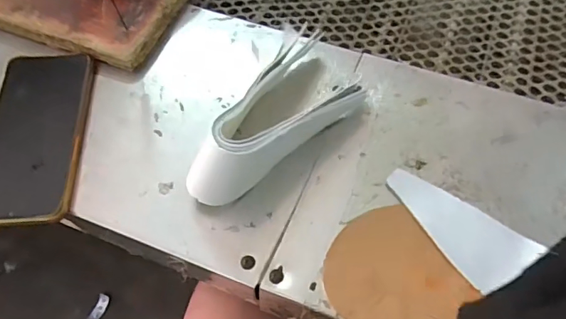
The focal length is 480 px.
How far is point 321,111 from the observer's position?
353 mm

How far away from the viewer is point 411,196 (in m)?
0.366

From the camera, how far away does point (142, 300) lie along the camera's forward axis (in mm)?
1050

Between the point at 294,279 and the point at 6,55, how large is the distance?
33.9 centimetres

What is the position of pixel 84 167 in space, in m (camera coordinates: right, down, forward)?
(-0.160, 0.007, 0.394)

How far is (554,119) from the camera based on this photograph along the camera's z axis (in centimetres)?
39.8

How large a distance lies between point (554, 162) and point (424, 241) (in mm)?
127

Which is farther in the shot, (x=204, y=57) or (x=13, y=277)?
(x=13, y=277)

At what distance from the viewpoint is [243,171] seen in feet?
1.162

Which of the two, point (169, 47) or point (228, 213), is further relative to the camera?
point (169, 47)

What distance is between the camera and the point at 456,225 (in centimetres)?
34.6

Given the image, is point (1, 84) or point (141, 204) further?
point (1, 84)

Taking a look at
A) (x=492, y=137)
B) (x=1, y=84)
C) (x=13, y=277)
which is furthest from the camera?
(x=13, y=277)

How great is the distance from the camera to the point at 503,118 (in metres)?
0.397

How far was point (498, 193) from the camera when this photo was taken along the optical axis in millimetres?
362

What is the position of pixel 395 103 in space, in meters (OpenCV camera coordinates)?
(0.096, -0.048, 0.411)

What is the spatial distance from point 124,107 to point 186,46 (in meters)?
0.085

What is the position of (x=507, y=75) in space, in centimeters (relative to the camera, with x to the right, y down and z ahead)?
(21.2, -8.0, 45.4)

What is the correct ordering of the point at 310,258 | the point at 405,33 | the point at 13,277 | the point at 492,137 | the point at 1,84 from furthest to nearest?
the point at 13,277, the point at 405,33, the point at 1,84, the point at 492,137, the point at 310,258

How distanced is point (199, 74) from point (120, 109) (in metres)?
0.075

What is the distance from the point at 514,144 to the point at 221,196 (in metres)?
0.234

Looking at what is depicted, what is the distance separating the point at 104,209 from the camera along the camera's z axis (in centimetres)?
37.2

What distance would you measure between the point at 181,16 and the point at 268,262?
26.4 cm
